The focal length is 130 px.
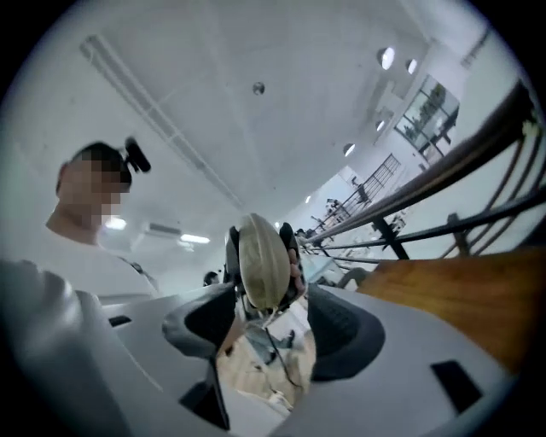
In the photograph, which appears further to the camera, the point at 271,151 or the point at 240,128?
the point at 271,151

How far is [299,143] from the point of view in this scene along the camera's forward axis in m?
3.552

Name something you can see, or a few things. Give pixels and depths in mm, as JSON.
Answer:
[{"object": "case", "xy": [261, 261], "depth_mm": 120}]

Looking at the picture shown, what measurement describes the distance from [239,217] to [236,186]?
154.5cm

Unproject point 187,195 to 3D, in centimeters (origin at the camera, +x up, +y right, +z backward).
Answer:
(56.8, -192.8, -260.7)

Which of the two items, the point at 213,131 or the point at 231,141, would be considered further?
the point at 231,141

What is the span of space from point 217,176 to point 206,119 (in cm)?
131.6

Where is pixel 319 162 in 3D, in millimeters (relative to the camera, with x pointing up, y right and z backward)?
(2256, 1842, -4584)

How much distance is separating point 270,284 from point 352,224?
878 mm

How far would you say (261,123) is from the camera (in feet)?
7.911

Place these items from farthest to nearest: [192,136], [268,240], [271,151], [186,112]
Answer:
1. [271,151]
2. [192,136]
3. [186,112]
4. [268,240]

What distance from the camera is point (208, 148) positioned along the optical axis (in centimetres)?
216.6

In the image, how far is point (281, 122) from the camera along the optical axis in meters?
2.664

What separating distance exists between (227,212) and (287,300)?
438.9cm

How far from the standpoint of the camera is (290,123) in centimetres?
279.2

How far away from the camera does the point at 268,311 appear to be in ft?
0.589

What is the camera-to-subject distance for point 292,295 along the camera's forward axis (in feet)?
0.589

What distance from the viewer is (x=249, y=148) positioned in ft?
9.216
